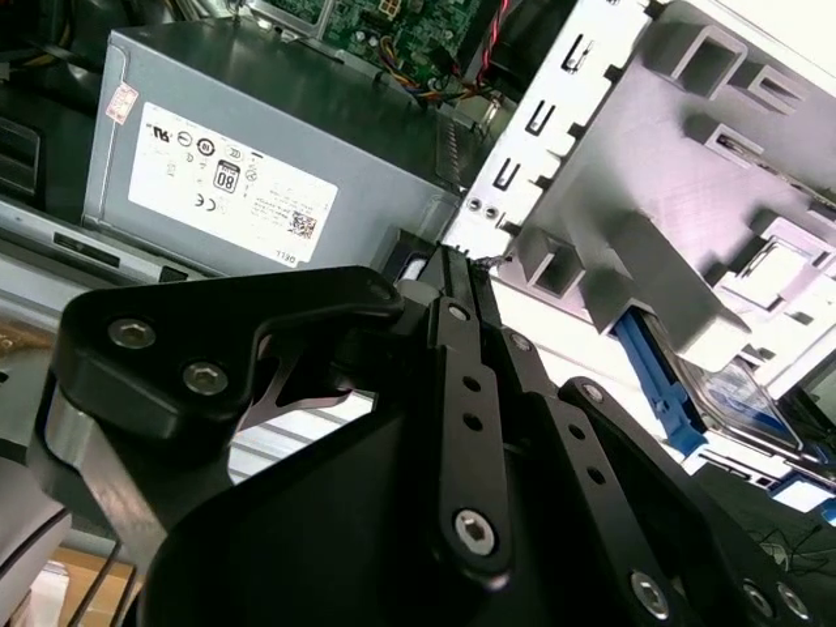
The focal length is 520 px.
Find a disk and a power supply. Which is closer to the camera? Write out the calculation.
Disk: pixel (745, 393), depth ≈ 32.6 cm
Power supply: pixel (250, 171), depth ≈ 20.2 cm
Compare the depths: 20.2 < 32.6
Closer to the camera: power supply
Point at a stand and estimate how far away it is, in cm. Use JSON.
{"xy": [692, 145], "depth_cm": 33.7}
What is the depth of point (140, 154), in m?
0.200
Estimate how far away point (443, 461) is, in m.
0.072
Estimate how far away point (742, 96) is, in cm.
31.6
